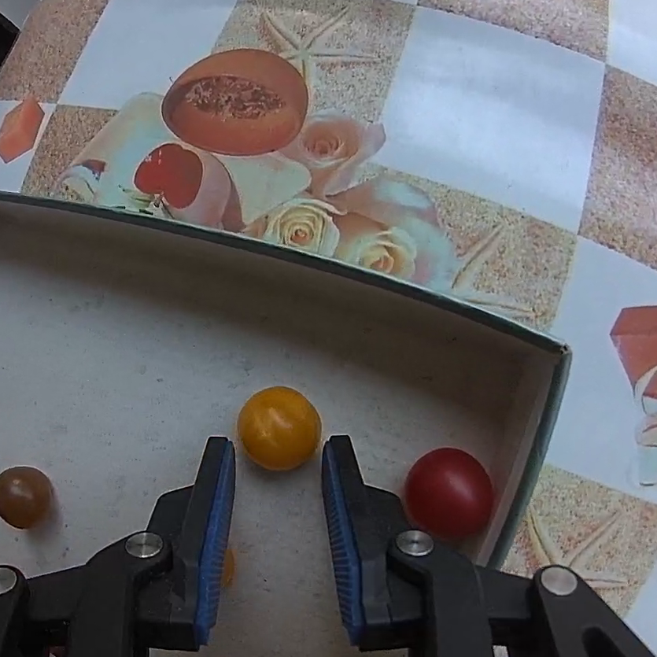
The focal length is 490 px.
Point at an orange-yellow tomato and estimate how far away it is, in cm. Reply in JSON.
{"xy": [278, 428], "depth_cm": 12.0}
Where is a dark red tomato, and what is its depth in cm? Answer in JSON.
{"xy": [447, 492], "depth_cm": 10.5}
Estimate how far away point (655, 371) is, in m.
0.107
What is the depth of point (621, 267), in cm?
11.2
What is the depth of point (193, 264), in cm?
14.2
